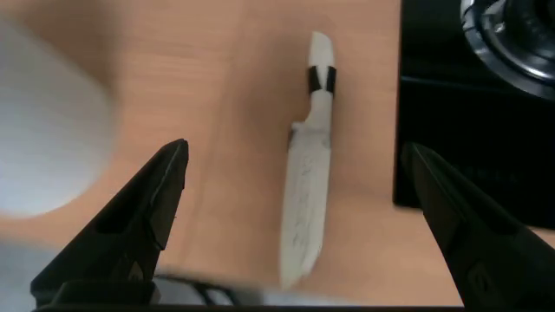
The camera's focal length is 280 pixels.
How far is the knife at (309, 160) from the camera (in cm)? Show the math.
Real size ≈ 4.4 cm
Edge pixels: (288, 159), (330, 162)
Apparent size = √((330 - 288)² + (162 - 159)²) = 42 px
Depth = focal length · real size / apparent size = 280 · 4.4 / 42 = 29.3 cm
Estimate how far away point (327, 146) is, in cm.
29.8
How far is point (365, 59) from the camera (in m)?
0.350
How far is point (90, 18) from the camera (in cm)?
39.1
